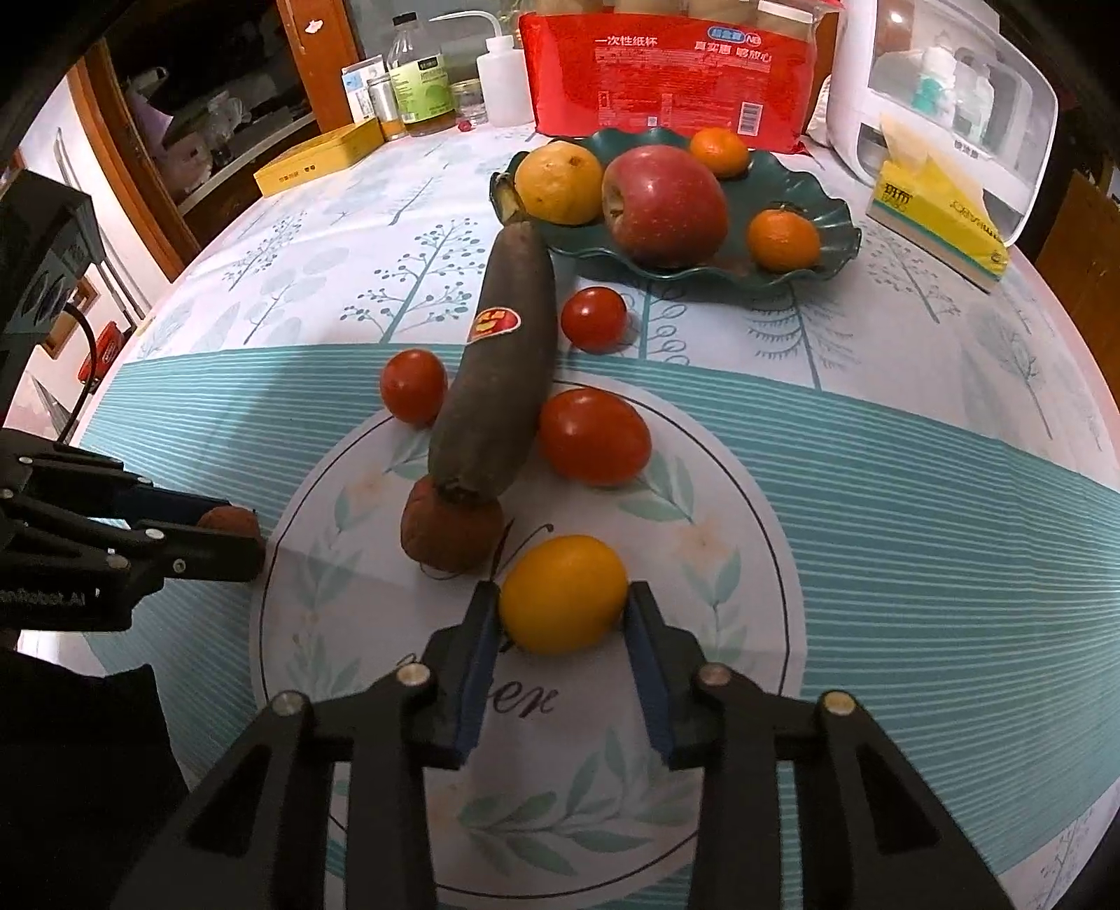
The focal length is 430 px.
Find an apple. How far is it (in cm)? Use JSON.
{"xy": [666, 204], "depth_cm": 15.1}
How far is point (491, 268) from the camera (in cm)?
16.4
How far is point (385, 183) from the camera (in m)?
0.321
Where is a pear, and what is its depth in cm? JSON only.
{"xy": [558, 183], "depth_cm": 19.3}
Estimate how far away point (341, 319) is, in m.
0.211
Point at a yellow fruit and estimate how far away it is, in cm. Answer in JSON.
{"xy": [564, 593], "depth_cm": 10.4}
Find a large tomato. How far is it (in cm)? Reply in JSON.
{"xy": [593, 436], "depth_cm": 12.7}
